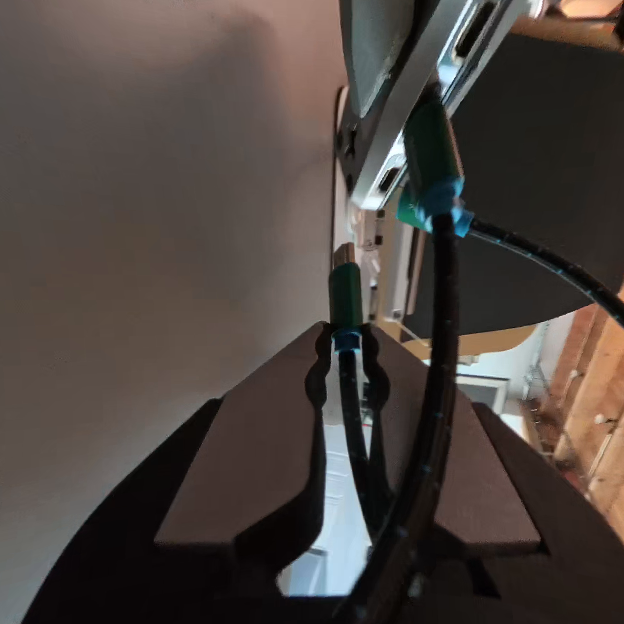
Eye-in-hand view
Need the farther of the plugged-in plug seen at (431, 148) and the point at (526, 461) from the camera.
The plugged-in plug seen at (431, 148).
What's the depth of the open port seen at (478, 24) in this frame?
0.107 m.
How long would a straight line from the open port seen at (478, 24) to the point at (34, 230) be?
0.143 m.
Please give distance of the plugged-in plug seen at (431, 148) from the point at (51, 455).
0.165 m.
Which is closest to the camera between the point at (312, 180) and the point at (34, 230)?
The point at (34, 230).
